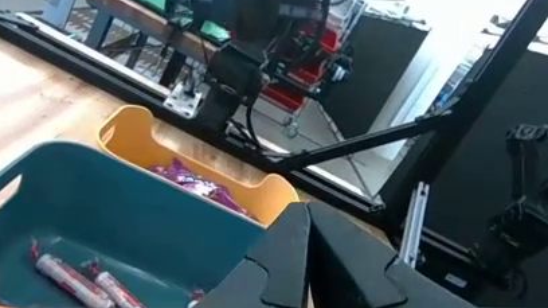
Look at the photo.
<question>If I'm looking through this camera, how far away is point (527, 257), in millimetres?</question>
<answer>About 814 mm.</answer>
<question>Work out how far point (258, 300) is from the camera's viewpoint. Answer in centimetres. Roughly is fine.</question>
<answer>About 6 cm.</answer>
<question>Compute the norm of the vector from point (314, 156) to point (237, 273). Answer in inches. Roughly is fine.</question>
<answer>About 27 in.</answer>
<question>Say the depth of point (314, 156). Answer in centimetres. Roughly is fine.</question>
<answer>About 74 cm.</answer>
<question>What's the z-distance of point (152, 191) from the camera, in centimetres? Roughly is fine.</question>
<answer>About 35 cm.</answer>
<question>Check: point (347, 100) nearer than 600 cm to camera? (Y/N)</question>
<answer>Y.</answer>
